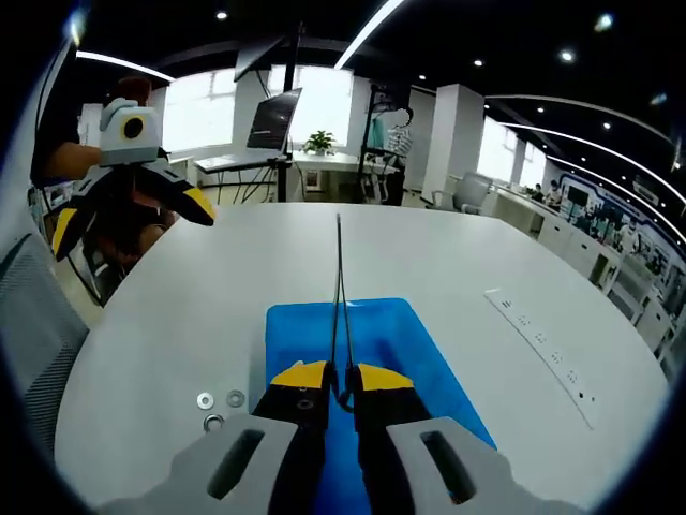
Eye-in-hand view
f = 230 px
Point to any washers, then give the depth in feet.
x=204, y=400, 0.4 feet
